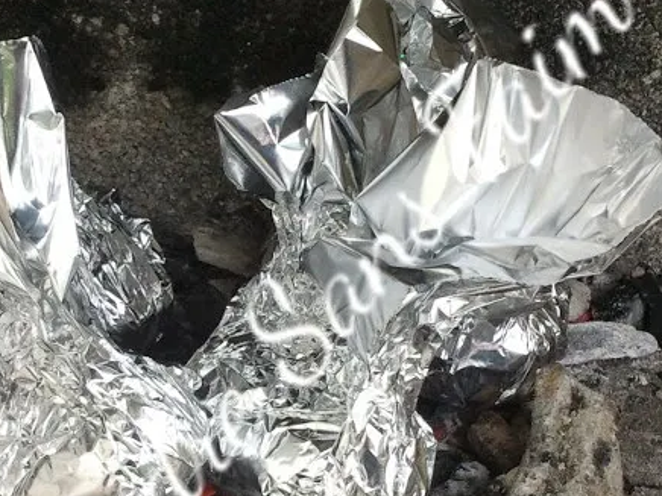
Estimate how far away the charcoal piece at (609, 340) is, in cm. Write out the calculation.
Edge pixels: (559, 359), (660, 348)
True size ≈ 5.2 cm
Apparent size = sqrt((660 - 559)^2 + (359 - 348)^2) = 102 px
Focal length ≈ 1330 px
Depth = focal length * true size / apparent size = 1330 * 5.2 / 102 = 67.8 cm
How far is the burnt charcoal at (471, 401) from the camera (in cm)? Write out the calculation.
Edge pixels: (420, 392), (519, 392)
True size ≈ 4.7 cm
Apparent size = 519 - 420 = 99 px
Depth = focal length * true size / apparent size = 1330 * 4.7 / 99 = 63.1 cm
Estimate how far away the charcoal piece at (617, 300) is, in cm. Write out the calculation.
Edge pixels: (589, 309), (646, 309)
True size ≈ 3.1 cm
Apparent size = 646 - 589 = 57 px
Depth = focal length * true size / apparent size = 1330 * 3.1 / 57 = 72.3 cm
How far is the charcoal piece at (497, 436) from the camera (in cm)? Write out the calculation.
Edge pixels: (497, 407), (497, 474)
True size ≈ 3.1 cm
Apparent size = 474 - 407 = 67 px
Depth = focal length * true size / apparent size = 1330 * 3.1 / 67 = 61.5 cm
